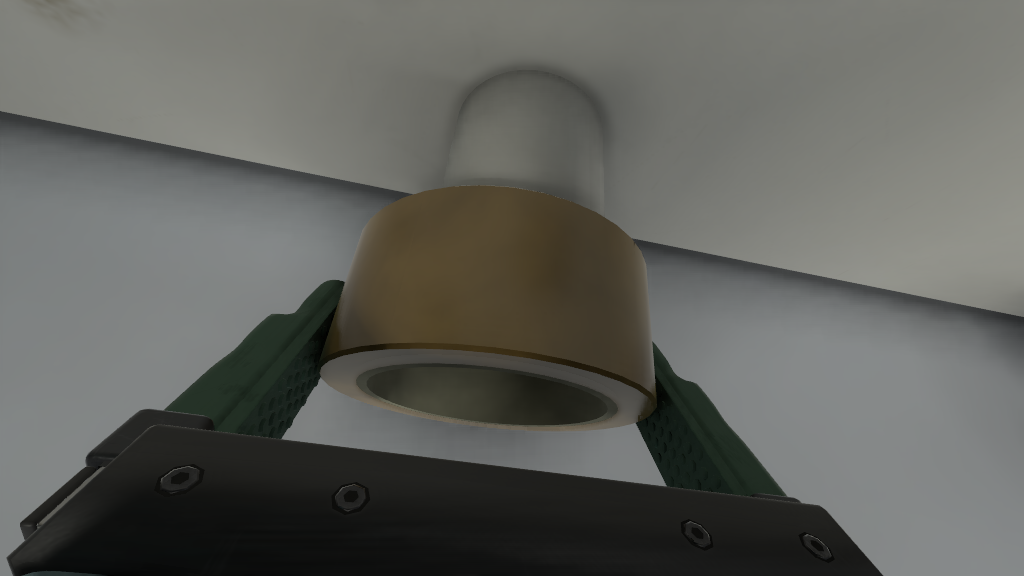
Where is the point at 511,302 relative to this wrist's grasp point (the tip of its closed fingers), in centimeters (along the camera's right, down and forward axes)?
(0.7, -1.3, -6.3)

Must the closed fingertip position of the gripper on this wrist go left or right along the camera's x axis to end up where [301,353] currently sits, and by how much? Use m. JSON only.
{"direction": "left", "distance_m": 0.046}

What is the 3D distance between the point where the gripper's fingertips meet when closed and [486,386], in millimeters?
31

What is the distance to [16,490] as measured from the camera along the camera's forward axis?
0.491 feet

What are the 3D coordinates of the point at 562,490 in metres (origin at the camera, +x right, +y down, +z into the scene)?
(0.008, 0.031, 0.062)

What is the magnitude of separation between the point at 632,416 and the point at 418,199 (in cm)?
9.3

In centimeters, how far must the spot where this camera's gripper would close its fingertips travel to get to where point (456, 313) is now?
6.6

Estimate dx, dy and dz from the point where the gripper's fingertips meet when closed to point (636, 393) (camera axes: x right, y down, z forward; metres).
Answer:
(0.039, 0.010, -0.050)

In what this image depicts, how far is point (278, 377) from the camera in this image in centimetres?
8.9

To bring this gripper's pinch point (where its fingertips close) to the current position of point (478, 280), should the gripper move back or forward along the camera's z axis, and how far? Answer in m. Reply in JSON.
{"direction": "back", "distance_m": 0.061}

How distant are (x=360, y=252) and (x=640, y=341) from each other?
0.270ft

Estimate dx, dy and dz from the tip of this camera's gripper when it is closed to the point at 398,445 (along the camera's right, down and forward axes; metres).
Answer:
(-0.044, 0.056, 0.031)

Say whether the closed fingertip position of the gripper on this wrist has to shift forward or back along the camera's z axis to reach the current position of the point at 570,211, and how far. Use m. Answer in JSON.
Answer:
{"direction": "back", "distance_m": 0.047}

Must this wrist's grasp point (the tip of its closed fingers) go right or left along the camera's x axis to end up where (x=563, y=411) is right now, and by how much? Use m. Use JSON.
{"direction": "right", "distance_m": 0.027}

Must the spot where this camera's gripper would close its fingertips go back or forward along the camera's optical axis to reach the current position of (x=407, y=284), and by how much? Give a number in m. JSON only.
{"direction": "back", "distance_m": 0.058}

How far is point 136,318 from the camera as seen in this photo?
0.605 feet

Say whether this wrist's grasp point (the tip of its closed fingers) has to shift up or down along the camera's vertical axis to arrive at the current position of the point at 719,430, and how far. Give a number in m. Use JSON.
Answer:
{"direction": "down", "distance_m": 0.022}

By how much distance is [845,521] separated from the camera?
0.682ft

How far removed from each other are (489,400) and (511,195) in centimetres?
9.6

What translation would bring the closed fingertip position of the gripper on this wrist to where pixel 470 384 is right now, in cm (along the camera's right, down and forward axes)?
(-1.0, 2.4, 1.7)
